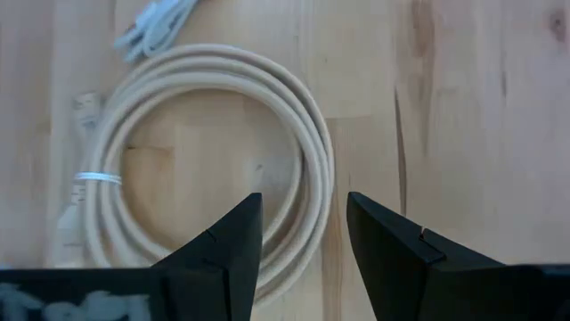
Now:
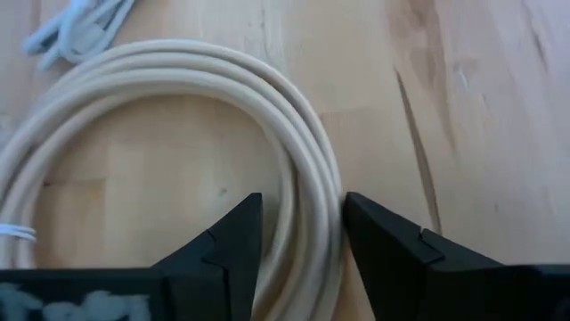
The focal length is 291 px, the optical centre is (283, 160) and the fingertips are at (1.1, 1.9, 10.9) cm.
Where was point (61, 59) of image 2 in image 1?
[141, 55]
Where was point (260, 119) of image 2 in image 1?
[280, 116]
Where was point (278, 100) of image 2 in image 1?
[295, 104]
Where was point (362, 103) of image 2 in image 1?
[366, 113]
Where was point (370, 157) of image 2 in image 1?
[364, 154]
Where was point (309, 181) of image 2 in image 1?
[311, 167]
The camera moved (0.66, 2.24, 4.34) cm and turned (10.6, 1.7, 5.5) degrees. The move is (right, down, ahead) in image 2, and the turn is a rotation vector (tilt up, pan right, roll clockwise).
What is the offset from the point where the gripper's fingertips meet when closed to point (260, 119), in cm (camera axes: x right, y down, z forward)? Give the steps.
Same point in image 1: (280, 116)
Lens distortion: small
Corrected for the turn = (280, 116) rotated by (-10.6, -1.7, -5.5) degrees = (270, 171)
Parallax in y = 171 − 119 = 52 px
Pixels from centre = 171 − 160 = 11 px
Depth = (focal length × move down − pixels from centre × move ahead) / parallax = (291 × 2.24 − 11 × 4.34) / 52 = (651.84 − 47.74) / 52 = 604.1 / 52 = 11.6 cm
Right of the camera = (x − centre x) × depth / focal length = (260 − 283) × 11.6 / 291 = -0.9 cm
Down from the camera = (y − centre y) × depth / focal length = (119 − 160) × 11.6 / 291 = -1.6 cm
Offset = (right, down, depth) − fingertips = (-0.9, -1.6, 11.6) − (1.1, 1.9, 10.9) = (-2.0, -3.5, 0.7) cm
If I closed now, would that point be between the fingertips? no
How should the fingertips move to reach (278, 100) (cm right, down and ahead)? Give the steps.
Same point in image 1: (295, 104)
Lens distortion: small
Corrected for the turn = (295, 104) rotated by (-10.6, -1.7, -5.5) degrees = (283, 158)
Parallax in y = 158 − 100 = 58 px
Pixels from centre = 158 − 160 = -2 px
Depth = (focal length × move down − pixels from centre × move ahead) / parallax = (291 × 2.24 − (-2) × 4.34) / 58 = (651.84 − (-8.68)) / 58 = 660.52 / 58 = 11.4 cm
Right of the camera = (x − centre x) × depth / focal length = (278 − 283) × 11.4 / 291 = -0.2 cm
Down from the camera = (y − centre y) × depth / focal length = (100 − 160) × 11.4 / 291 = -2.4 cm
Offset = (right, down, depth) − fingertips = (-0.2, -2.4, 11.4) − (1.1, 1.9, 10.9) = (-1.3, -4.3, 0.5) cm
If I closed now, would that point be between the fingertips? no
